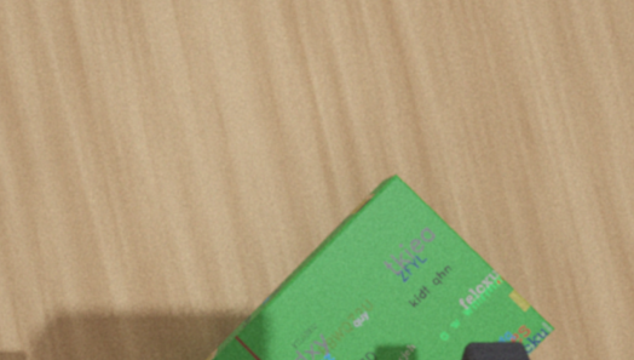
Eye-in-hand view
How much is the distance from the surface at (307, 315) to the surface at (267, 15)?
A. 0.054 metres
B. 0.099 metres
B.
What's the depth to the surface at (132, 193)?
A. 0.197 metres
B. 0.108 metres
A.
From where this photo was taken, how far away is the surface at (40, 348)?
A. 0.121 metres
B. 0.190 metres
B.
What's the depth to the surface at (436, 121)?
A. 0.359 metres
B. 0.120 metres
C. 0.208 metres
C.
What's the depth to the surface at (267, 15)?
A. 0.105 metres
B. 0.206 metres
B.
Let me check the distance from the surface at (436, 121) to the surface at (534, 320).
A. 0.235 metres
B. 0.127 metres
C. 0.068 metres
C.
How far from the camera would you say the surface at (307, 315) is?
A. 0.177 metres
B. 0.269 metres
A.
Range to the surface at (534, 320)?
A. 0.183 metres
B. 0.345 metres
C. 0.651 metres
A.
